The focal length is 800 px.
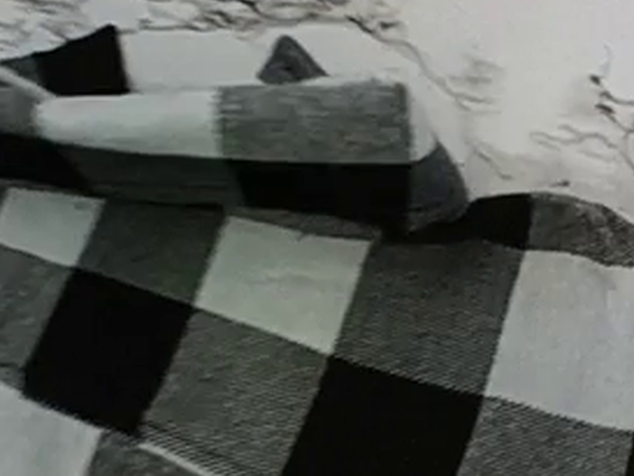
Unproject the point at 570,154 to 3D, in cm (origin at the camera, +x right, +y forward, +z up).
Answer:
(7.0, 21.2, 2.3)

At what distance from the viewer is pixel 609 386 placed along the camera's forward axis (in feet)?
0.590

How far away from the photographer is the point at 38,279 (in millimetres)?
223

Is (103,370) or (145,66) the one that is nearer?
(103,370)

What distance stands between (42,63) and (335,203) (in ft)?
0.461

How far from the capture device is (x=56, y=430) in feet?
0.670

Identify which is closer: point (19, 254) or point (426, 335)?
point (426, 335)

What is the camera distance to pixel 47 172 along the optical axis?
0.624ft

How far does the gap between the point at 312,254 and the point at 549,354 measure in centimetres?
6.4

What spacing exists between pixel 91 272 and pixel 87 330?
1.7 centimetres

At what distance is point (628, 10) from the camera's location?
0.226m

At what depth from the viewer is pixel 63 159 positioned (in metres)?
0.178

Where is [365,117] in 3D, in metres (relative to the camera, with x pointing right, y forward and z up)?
(0.010, 0.157, 0.024)

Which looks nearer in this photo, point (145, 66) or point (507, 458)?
point (507, 458)

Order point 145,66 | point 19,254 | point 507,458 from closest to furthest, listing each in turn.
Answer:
point 507,458, point 19,254, point 145,66

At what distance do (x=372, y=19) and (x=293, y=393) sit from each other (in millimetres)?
119

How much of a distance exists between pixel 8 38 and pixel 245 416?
174 millimetres

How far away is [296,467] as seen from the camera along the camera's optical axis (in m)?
0.188

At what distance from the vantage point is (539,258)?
198 millimetres

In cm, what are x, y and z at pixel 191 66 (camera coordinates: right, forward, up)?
(-4.0, 25.1, 5.5)

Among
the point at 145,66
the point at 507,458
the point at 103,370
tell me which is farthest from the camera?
the point at 145,66

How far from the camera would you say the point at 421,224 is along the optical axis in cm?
19.7
